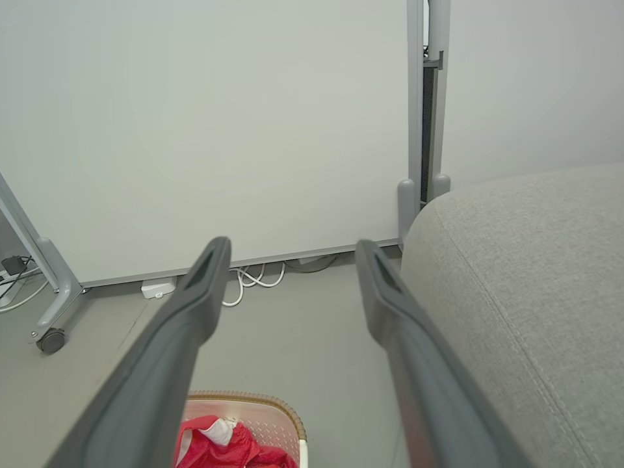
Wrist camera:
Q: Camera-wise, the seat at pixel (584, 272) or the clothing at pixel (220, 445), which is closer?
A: seat
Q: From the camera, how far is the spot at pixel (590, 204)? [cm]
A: 33.8
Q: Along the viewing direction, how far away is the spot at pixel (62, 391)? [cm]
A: 66.0
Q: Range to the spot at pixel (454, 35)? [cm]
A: 58.8
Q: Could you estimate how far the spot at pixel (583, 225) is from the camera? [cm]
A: 31.2
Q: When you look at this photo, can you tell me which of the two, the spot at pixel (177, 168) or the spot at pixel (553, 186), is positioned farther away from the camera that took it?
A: spot at pixel (177, 168)
